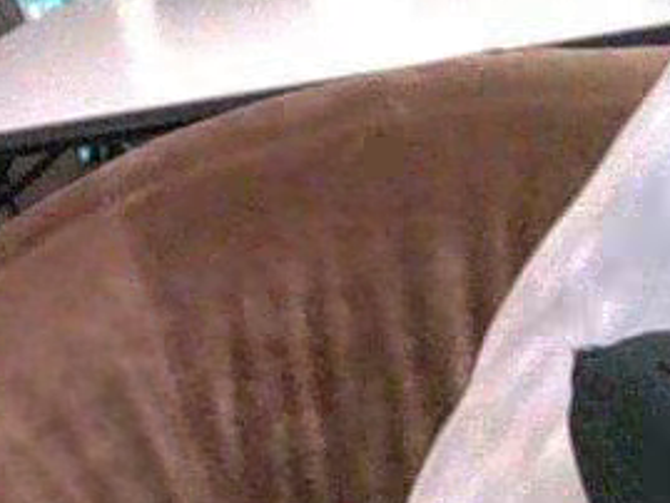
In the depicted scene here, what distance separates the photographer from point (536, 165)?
24.93 inches

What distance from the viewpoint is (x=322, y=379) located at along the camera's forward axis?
65.3 cm

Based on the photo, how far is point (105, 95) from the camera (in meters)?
0.89

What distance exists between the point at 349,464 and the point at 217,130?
25.1 centimetres

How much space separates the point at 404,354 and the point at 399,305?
3.1 cm

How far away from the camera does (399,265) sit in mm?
647

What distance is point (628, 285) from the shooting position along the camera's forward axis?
0.15m

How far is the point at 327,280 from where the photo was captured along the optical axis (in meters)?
0.66

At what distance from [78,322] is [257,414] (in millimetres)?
133

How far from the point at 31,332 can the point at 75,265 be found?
0.06m

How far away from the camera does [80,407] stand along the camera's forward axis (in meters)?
0.64

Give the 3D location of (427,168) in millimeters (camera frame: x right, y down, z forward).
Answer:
(56, -52, 655)

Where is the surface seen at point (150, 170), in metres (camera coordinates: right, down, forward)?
(-0.131, -0.057, 0.711)

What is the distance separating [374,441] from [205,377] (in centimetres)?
11.7

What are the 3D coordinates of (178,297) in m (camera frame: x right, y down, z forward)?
(-0.105, 0.031, 0.668)

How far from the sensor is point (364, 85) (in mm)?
717

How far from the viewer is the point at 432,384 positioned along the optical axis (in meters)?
0.64

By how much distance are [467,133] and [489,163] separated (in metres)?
0.03
